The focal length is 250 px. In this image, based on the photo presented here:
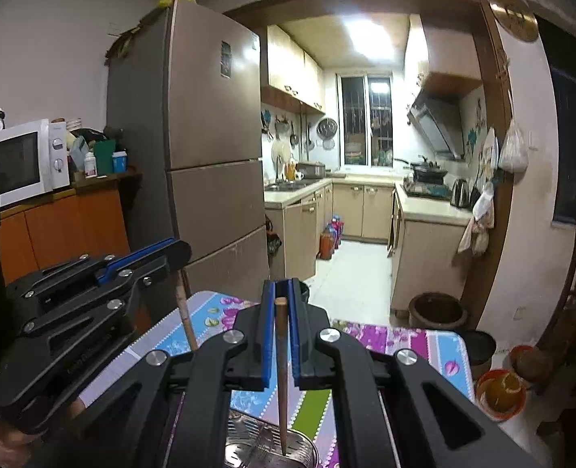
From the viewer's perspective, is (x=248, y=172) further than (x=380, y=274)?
No

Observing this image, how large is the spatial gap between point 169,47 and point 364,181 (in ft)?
8.378

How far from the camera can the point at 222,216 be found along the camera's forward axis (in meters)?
0.990

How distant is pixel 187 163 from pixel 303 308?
2.702 feet

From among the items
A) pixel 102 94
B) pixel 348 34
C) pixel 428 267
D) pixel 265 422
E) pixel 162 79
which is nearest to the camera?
pixel 265 422

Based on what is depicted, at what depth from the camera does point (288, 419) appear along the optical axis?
0.338m

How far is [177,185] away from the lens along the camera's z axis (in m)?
0.768

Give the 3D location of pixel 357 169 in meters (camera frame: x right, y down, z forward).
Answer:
(0.951, -0.874, 3.207)

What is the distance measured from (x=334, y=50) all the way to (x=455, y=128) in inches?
63.77

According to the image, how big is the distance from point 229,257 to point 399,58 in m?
2.883

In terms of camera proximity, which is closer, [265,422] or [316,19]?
[265,422]

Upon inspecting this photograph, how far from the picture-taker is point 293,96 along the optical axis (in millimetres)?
2014

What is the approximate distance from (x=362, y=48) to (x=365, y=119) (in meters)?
1.101

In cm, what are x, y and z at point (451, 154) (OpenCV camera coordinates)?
(139.7, -66.3, 169.9)

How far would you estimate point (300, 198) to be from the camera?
201.8 cm

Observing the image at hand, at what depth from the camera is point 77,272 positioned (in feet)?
0.347

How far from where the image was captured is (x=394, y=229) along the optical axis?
84.19 inches

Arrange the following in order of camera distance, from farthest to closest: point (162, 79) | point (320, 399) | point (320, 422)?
point (162, 79), point (320, 399), point (320, 422)

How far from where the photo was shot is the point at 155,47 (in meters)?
0.630

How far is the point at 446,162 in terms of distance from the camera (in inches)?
75.01

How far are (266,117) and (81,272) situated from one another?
2.594 m

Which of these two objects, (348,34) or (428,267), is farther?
(348,34)

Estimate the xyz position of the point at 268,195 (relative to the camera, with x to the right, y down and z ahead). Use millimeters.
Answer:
(-150, -301, 1929)
